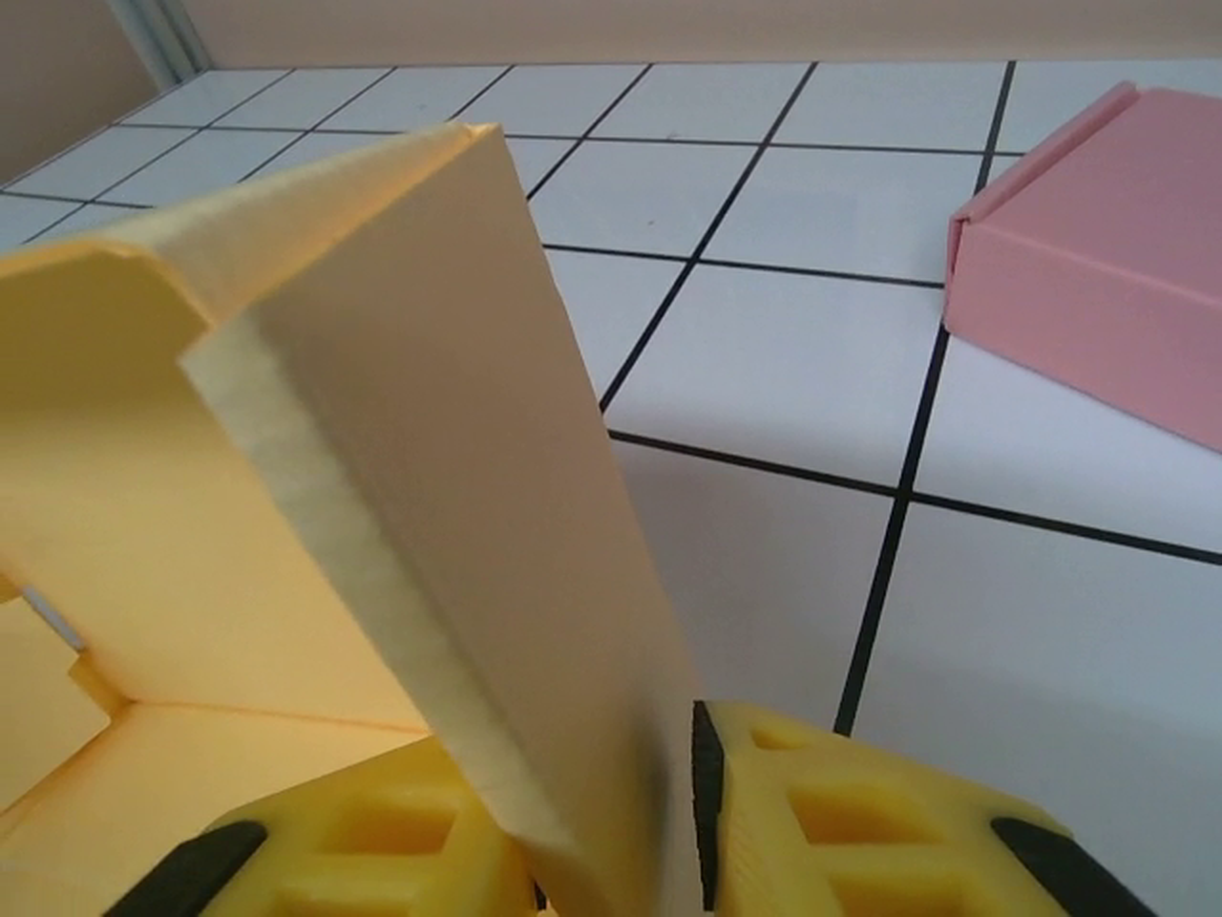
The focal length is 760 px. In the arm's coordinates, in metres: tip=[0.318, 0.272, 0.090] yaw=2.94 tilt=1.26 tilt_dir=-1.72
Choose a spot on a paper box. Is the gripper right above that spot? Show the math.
Paper box: at (316, 497)
Going straight down, the gripper lands at: (627, 745)
Gap right in the image ≈ -0.009 m
Gap up in the image ≈ -0.011 m (measured in the arm's xy plane; from this camera angle, the point appears above the landing spot)
Image right, in the arm's axes = (cos(yaw), sin(yaw)) = (cos(2.94), sin(2.94)) = (-0.980, 0.200)
Image up, in the arm's axes = (-sin(yaw), cos(yaw)) = (-0.200, -0.980)
Move = gap right × image right + gap up × image up = -0.009 × (-0.980, 0.200) + (-0.011) × (-0.200, -0.980) = (0.011, 0.009) m
New position = tip + move = (0.318, 0.272) + (0.011, 0.009) = (0.329, 0.281) m
Distance to move = √(0.011² + 0.009²) = 0.014 m
Lined up (within 0.02 m)? 0.014 < 0.02, so yes
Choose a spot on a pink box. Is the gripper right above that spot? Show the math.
Pink box: at (1083, 272)
Going straight down, the gripper lands at: (627, 745)
Gap right in the image ≈ 0.122 m
Gap up in the image ≈ 0.139 m
Image right, in the arm's axes = (cos(yaw), sin(yaw)) = (cos(2.94), sin(2.94)) = (-0.980, 0.200)
Image up, in the arm's axes = (-sin(yaw), cos(yaw)) = (-0.200, -0.980)
Move = gap right × image right + gap up × image up = 0.122 × (-0.980, 0.200) + 0.139 × (-0.200, -0.980) = (-0.147, -0.112) m
New position = tip + move = (0.318, 0.272) + (-0.147, -0.112) = (0.171, 0.160) m
Distance to move = √((-0.147)² + (-0.112)²) = 0.185 m
Lined up (within 0.02 m)? 0.185 ≥ 0.02, so no
